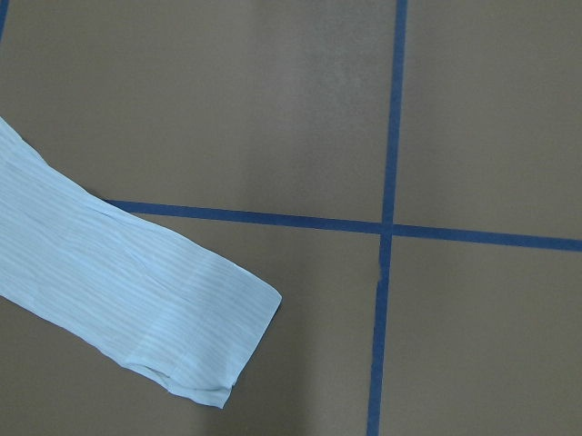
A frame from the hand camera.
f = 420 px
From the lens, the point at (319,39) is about 395 mm away.
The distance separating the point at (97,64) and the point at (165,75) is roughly 70 mm.
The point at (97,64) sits 408 mm from the camera.
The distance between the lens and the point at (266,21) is 402 mm.
